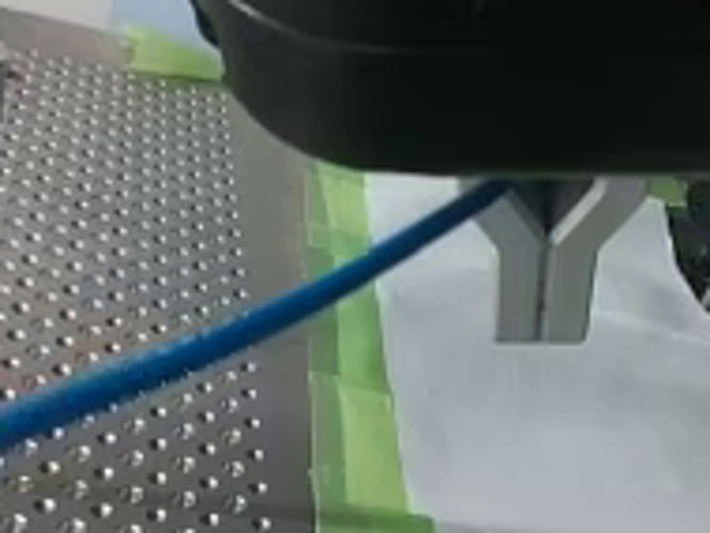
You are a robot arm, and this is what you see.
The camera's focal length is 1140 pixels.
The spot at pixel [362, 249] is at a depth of 658 mm.
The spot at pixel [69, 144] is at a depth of 667 mm.
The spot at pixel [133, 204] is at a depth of 630 mm.
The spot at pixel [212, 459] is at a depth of 473 mm.
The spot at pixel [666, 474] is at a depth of 568 mm.
